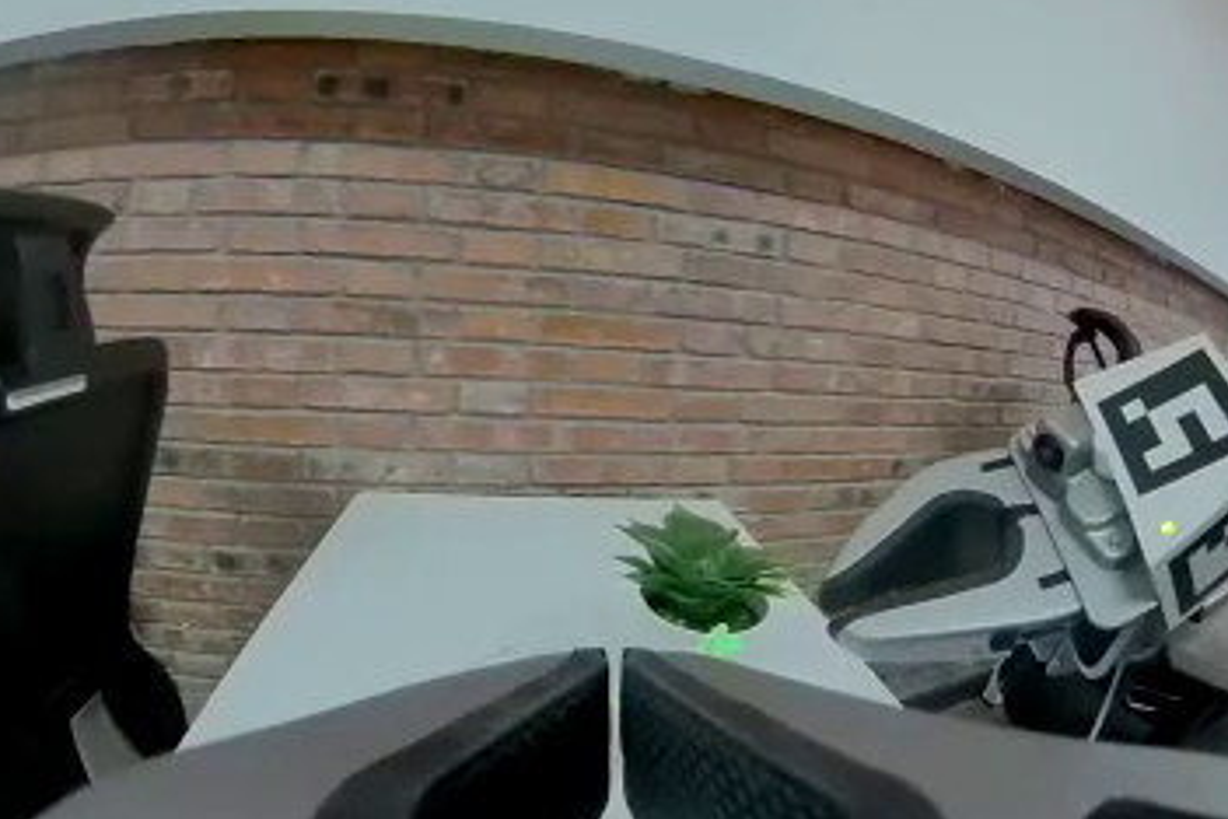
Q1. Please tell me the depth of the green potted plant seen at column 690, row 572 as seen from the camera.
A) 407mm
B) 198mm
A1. A) 407mm

